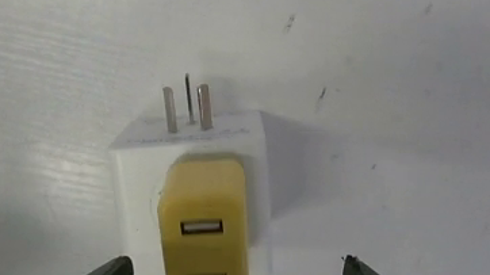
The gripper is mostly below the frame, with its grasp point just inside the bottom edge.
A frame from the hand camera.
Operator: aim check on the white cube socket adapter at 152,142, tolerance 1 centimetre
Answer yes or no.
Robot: No.
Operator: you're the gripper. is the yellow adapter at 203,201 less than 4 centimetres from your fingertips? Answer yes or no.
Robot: Yes.
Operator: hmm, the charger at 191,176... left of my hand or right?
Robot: left
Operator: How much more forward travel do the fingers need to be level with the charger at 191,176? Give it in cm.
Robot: 2.8
